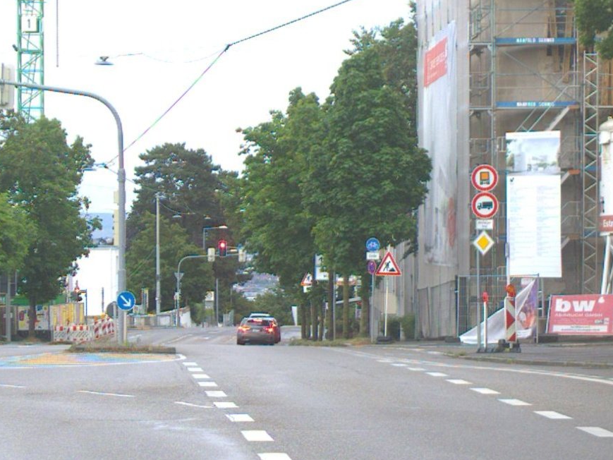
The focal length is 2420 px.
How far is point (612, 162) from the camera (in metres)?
75.3

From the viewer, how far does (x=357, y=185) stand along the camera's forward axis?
254 ft

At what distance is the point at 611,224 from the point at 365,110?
8.47m

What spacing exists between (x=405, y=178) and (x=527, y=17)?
6.82 meters

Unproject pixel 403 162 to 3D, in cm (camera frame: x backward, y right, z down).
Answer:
(-7611, 303, -209)

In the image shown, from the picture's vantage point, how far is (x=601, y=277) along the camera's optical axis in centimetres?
7702

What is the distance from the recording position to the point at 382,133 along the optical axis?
7658 cm

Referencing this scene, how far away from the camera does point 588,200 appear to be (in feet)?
253

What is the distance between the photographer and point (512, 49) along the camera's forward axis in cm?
7940

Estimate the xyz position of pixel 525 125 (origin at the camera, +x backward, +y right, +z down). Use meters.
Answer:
(-78.45, 7.01, -3.35)

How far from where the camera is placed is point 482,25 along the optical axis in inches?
3045

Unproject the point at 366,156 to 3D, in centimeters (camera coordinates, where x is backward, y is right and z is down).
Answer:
(-7596, 187, -228)

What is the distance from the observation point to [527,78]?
78405mm

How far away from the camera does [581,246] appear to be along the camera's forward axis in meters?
72.2
